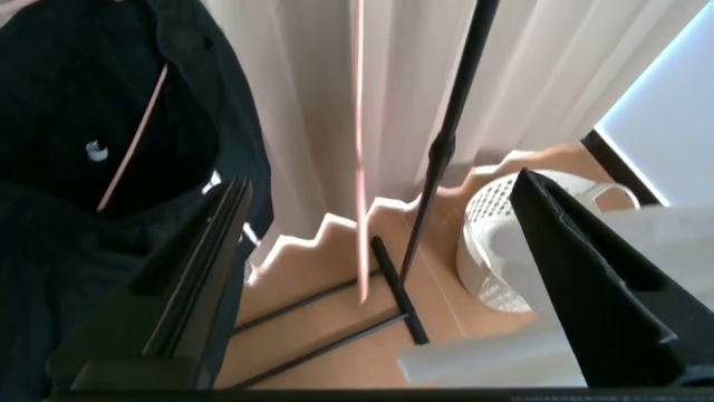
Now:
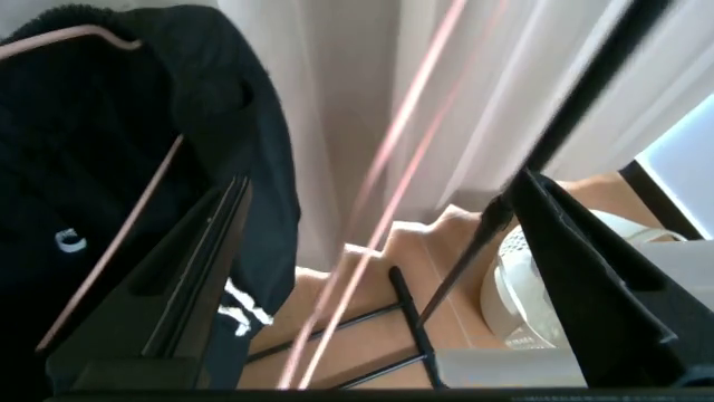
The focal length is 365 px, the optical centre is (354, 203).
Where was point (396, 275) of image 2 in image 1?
[378, 244]
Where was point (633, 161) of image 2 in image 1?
[592, 131]
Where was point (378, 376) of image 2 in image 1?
[364, 336]
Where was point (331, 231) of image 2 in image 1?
[315, 203]
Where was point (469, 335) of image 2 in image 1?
[446, 295]
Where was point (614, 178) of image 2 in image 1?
[576, 147]
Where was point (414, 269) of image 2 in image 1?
[394, 238]
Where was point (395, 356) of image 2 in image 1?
[379, 317]
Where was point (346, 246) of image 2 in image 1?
[328, 215]
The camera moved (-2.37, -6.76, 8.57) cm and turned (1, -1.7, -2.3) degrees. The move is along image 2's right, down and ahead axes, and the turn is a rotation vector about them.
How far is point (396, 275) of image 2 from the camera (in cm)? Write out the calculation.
Match in image 1: (378, 244)
Lens distortion: small
Corrected for the turn = (378, 244) rotated by (-1, 1.7, 2.3) degrees = (387, 252)
Disparity in y = 252 - 275 = -23 px
Pixels from centre = 252 - 203 = 49 px
Depth = (focal length × move down - pixels from centre × move ahead) / disparity = (365 × (-6.76) - 49 × 8.57) / (-23) = (-2467.4 - 419.93) / (-23) = -2887.33 / (-23) = 125.5 cm
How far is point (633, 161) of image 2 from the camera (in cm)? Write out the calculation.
Match in image 1: (592, 131)
Lens distortion: small
Corrected for the turn = (592, 131) rotated by (-1, 1.7, 2.3) degrees = (610, 146)
Disparity in x = 610 - 633 = -23 px
Pixels from centre = 610 - 354 = 256 px
Depth = (focal length × move right - pixels from centre × move ahead) / disparity = (365 × (-2.37) - 256 × 8.57) / (-23) = (-865.05 - 2193.92) / (-23) = -3058.97 / (-23) = 133.0 cm
